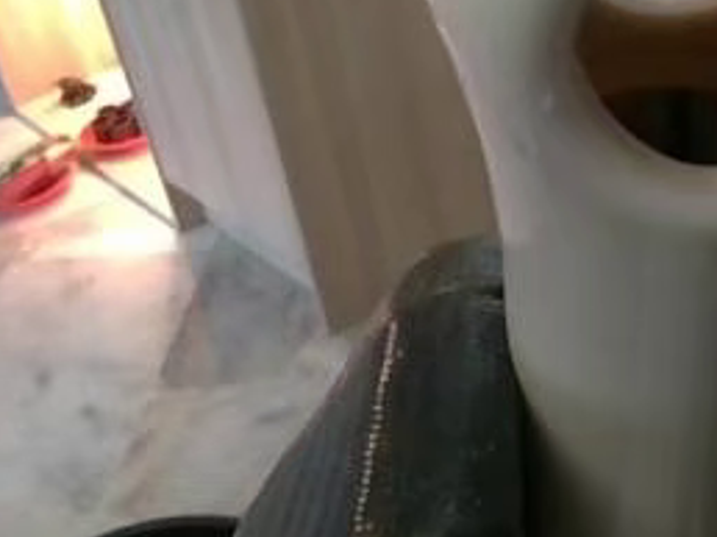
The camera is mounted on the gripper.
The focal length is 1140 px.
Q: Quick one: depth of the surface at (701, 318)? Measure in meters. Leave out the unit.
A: 0.061
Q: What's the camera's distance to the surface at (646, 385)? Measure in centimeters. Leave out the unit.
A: 6.5
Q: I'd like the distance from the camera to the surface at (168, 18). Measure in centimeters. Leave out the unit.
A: 132.1
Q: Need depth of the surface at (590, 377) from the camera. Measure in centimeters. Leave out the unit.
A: 6.7
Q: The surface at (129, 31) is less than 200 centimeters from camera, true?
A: Yes.
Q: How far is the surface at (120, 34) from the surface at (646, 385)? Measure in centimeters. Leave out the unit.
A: 147.5
